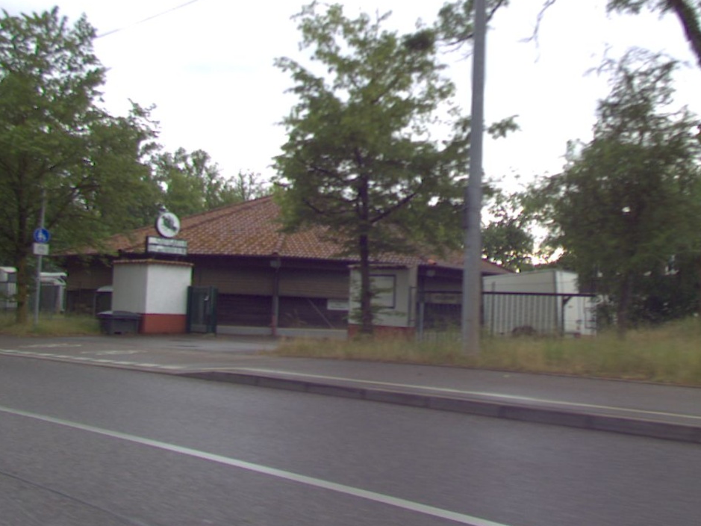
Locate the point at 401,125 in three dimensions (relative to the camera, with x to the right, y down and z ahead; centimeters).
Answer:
(113, -293, 1632)

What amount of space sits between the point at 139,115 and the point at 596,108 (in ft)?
50.8

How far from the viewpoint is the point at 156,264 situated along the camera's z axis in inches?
931

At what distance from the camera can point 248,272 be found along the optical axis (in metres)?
26.2

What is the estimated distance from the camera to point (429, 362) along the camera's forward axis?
488 inches

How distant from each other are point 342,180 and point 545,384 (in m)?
7.56

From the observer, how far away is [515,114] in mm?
14791

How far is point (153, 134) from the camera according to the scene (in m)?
25.3

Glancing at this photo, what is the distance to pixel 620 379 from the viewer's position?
32.1 feet

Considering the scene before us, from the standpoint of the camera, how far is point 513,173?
1612 centimetres

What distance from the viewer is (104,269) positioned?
2867 centimetres

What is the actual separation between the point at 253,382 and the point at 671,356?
19.5 feet

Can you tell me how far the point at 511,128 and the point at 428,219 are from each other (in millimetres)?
2428

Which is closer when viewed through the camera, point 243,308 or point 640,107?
point 640,107

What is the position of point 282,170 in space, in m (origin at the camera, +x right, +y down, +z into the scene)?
(-1.54, -2.09, 17.44)

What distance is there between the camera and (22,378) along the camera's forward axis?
11.5 m

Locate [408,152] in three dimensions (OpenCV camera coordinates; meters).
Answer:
(1.12, -2.03, 14.12)

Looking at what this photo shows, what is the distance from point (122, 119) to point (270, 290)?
716cm

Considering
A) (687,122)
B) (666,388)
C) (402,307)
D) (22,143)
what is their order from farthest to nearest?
(22,143) > (402,307) > (687,122) > (666,388)

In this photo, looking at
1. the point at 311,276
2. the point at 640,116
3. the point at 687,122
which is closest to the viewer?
the point at 687,122

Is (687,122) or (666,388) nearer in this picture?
(666,388)

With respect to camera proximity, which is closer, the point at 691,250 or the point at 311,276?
the point at 691,250

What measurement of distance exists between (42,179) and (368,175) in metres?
13.5
